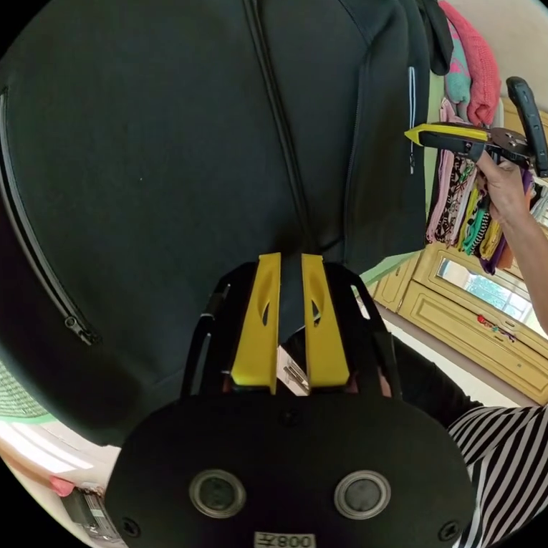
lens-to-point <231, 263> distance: 5 inches
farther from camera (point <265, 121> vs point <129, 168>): Point <265, 121>
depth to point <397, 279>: 48 inches
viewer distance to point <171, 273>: 4 inches
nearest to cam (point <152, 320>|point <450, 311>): Point <152, 320>
